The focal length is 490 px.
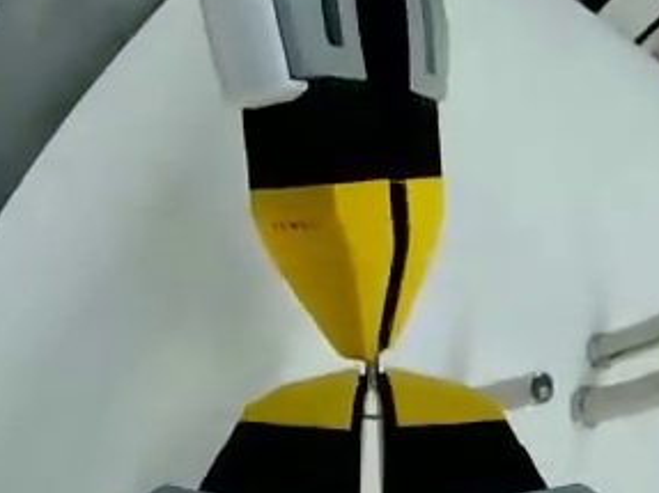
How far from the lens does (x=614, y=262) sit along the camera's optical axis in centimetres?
29.9

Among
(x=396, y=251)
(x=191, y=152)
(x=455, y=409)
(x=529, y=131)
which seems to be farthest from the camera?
(x=529, y=131)

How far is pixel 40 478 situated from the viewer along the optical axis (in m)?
0.149

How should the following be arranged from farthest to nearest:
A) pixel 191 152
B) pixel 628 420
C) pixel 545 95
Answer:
pixel 545 95
pixel 628 420
pixel 191 152

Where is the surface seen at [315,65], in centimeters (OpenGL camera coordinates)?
(-0.3, 3.4, -8.8)

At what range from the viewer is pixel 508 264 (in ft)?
0.868

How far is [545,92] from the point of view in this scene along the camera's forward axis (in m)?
0.348

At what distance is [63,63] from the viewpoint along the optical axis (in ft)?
0.838

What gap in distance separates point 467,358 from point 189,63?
0.693ft

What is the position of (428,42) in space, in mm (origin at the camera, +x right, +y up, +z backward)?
(28, 57, -126)

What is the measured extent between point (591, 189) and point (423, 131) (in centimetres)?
25.7

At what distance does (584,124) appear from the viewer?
35.1 centimetres

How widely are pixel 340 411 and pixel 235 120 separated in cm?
17.8

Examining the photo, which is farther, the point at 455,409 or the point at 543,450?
the point at 543,450

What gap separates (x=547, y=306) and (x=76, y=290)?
242mm

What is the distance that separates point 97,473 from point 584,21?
0.567 meters

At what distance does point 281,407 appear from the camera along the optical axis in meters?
0.100

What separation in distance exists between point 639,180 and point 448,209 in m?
0.215

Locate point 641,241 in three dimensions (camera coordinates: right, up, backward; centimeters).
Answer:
(23.6, -0.6, -31.9)

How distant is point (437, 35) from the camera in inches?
5.14

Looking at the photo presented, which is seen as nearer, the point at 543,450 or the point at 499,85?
the point at 543,450

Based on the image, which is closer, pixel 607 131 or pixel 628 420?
pixel 628 420

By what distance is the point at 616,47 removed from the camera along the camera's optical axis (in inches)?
17.54
